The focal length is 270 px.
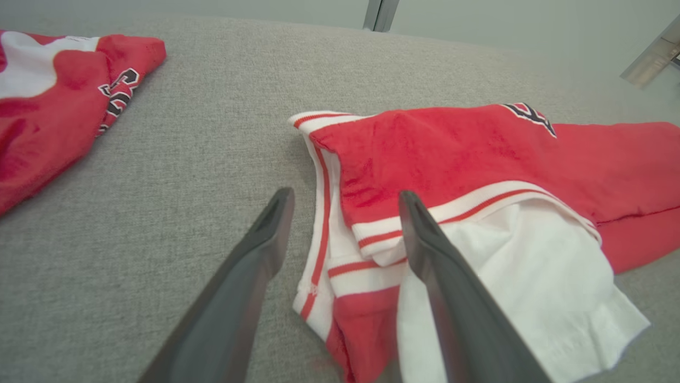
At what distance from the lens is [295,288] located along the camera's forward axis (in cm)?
12.4

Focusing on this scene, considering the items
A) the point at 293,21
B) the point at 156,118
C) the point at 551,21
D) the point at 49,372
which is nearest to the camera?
the point at 49,372

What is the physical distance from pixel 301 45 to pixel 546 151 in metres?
0.232

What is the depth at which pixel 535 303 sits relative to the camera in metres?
0.118

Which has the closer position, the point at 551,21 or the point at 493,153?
the point at 493,153

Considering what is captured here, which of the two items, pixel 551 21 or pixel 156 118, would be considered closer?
pixel 156 118

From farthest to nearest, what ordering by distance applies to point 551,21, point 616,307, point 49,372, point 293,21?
point 551,21 > point 293,21 > point 616,307 > point 49,372

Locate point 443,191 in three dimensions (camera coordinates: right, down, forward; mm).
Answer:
(59, 0, 151)

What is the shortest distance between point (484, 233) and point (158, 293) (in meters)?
0.146

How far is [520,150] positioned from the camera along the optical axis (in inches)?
6.56

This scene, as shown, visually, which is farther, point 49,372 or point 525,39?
point 525,39

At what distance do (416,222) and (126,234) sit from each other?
0.422ft

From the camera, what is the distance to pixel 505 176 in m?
0.153

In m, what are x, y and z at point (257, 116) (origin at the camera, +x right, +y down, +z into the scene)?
(-0.056, -0.052, 0.181)

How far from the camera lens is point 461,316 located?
0.200 ft

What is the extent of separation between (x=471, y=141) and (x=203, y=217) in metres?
0.161

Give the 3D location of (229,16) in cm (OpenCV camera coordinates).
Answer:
(-24.0, -38.2, 55.8)

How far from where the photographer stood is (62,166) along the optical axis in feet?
0.403

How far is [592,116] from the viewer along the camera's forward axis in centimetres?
29.8

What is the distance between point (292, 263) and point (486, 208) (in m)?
0.103

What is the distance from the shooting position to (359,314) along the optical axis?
10.5 cm

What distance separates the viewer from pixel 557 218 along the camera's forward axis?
137mm

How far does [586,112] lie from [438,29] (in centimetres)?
51.7
